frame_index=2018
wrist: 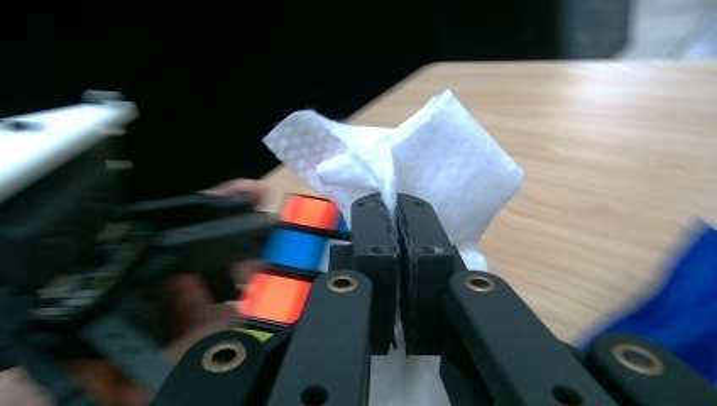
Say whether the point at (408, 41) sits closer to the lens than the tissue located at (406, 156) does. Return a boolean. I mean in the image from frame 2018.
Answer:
false
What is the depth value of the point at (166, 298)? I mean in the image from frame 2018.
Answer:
The point at (166, 298) sits about 0.157 m away.
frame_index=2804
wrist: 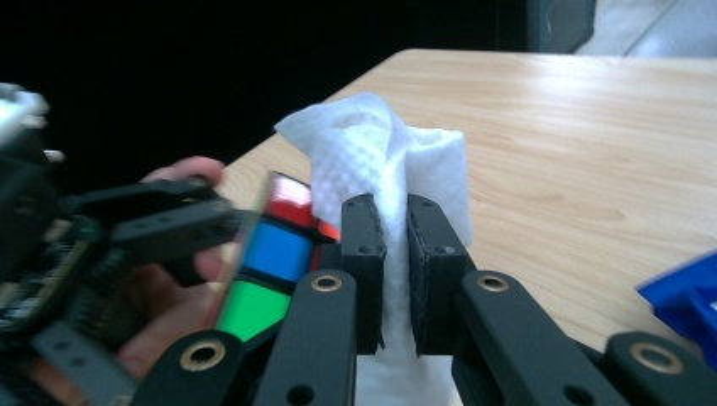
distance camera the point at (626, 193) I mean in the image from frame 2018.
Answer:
It's roughly 0.267 m from the lens.
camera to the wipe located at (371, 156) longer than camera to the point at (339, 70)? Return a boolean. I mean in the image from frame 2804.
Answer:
false
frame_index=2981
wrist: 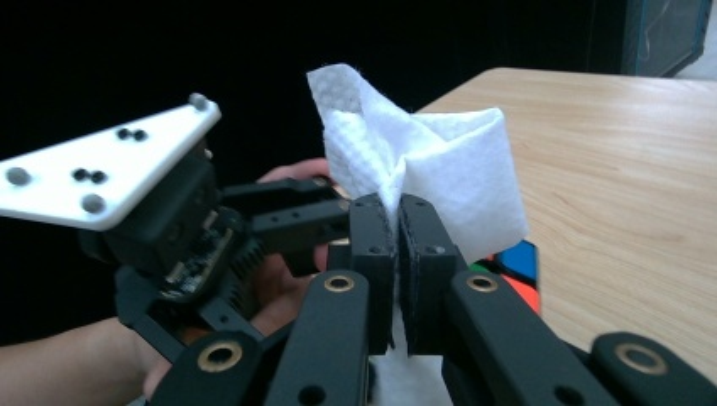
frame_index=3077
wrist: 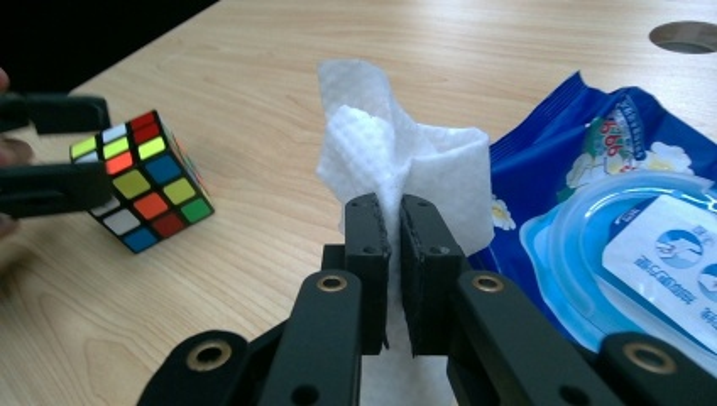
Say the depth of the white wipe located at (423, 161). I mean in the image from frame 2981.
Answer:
It's 0.113 m away.
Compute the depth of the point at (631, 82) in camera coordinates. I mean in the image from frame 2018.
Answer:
0.377 m, roughly.
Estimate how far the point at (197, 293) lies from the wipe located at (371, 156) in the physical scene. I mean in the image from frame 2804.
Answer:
Somewhere around 0.127 m.
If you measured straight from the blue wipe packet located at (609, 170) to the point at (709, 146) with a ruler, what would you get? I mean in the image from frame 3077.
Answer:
~0.041 m
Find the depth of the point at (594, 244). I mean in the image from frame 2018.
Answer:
It's roughly 0.243 m from the lens.
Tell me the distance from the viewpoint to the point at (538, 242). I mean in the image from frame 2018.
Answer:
Roughly 0.260 m.
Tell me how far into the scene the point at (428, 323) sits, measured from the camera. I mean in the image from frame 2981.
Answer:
Its depth is about 0.078 m.
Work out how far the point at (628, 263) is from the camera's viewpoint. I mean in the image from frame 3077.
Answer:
Looks like 0.144 m.
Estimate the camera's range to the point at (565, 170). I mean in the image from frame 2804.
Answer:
The camera is 0.306 m from the point at (565, 170).
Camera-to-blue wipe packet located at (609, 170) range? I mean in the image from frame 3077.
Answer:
0.178 m or so.
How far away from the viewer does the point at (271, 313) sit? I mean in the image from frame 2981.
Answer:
About 0.182 m.
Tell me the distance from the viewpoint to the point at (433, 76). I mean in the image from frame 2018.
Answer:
I'd estimate 0.575 m.
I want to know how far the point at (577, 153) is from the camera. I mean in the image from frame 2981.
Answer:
About 0.370 m from the camera.
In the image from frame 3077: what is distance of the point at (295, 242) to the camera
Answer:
Maybe 0.217 m.
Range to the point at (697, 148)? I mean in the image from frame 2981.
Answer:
Close to 0.324 m.
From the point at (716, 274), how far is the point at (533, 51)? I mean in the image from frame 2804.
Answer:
I'd say 1.406 m.
